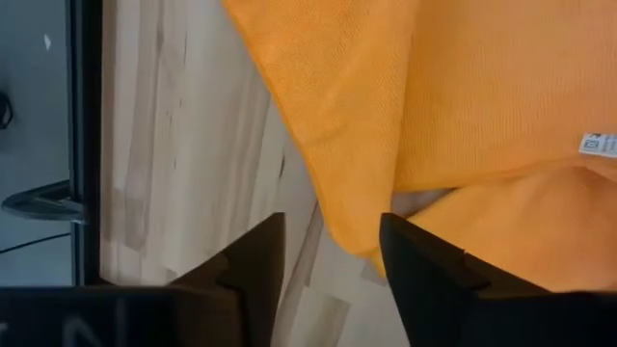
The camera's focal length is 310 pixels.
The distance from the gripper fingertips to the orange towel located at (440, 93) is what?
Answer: Estimated at 15.4cm.
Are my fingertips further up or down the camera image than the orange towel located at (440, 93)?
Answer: The fingertips are further down in the camera image.
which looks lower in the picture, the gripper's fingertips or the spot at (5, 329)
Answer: In the picture, the spot at (5, 329) appears lower than the gripper's fingertips.
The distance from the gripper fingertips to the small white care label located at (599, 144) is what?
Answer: Estimated at 18.0cm.
